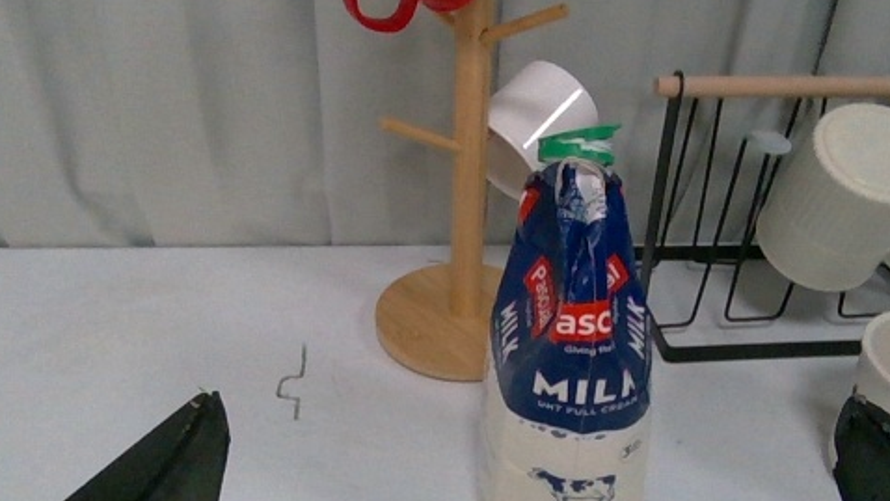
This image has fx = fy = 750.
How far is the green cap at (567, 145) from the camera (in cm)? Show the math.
Real size ≈ 2.9 cm
Endpoints: (539, 145), (611, 145)
Size in pixels = 611 - 539 = 72 px
Depth = focal length · real size / size in pixels = 750 · 2.9 / 72 = 30.2 cm
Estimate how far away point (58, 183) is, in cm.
56.4
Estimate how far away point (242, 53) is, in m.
0.510
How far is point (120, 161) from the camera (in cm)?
56.0
